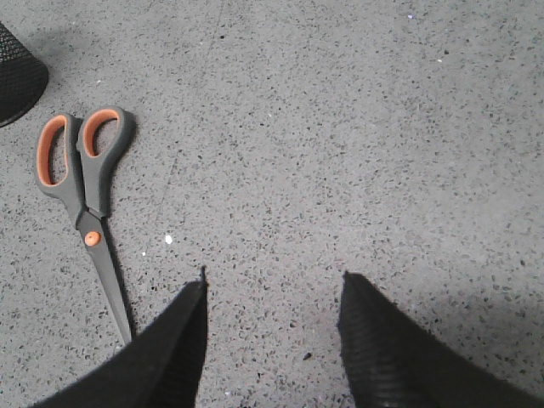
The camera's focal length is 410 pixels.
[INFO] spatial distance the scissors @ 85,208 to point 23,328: 8.3cm.
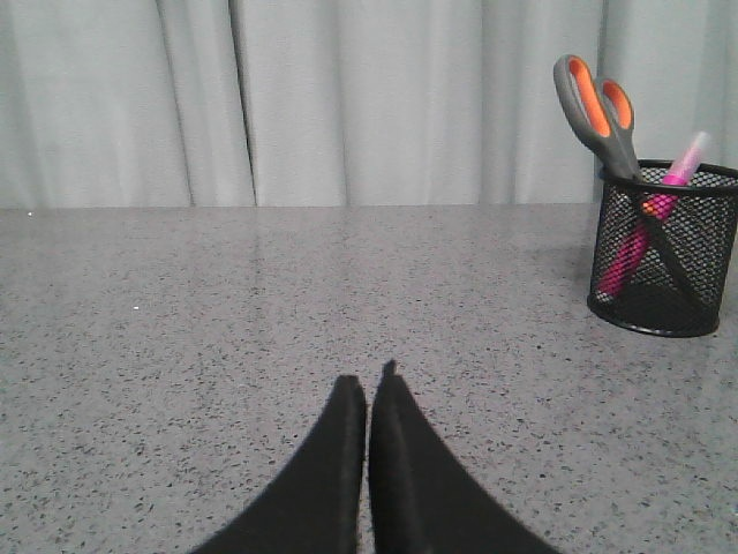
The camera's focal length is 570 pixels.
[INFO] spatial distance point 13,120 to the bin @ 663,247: 63.4cm.
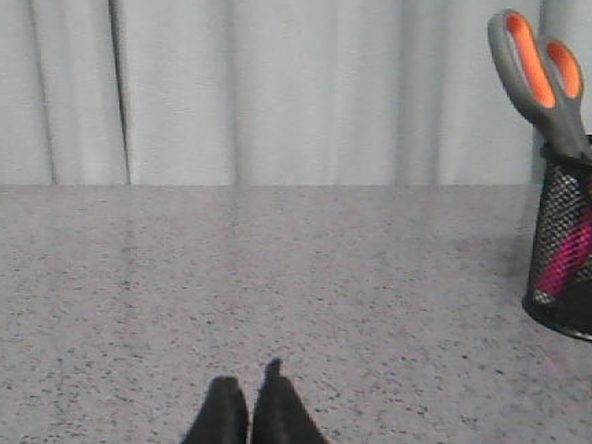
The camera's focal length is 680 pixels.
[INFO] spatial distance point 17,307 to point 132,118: 28.3cm.
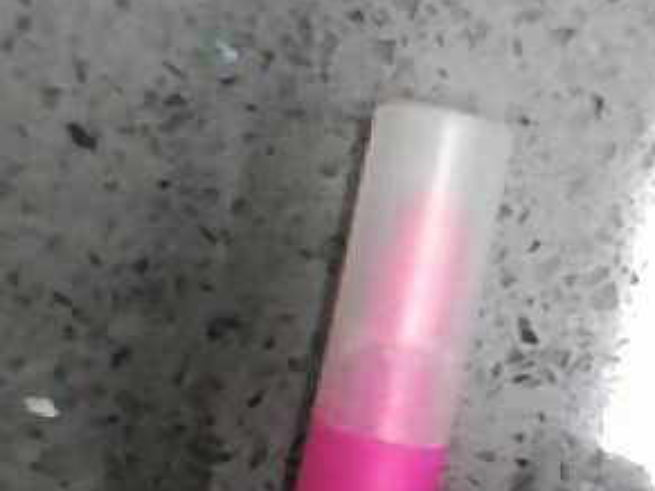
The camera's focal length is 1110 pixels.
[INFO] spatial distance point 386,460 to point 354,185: 3.3cm.
